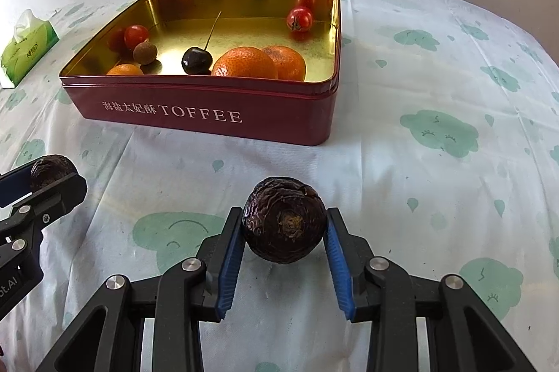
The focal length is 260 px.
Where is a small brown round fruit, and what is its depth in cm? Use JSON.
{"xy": [284, 212], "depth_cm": 10.4}
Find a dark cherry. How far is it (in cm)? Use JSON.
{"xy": [197, 61], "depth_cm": 20.1}
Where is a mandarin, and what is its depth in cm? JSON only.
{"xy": [246, 61], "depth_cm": 14.3}
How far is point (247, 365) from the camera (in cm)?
9.3
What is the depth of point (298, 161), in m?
0.16
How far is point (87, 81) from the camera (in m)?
0.15
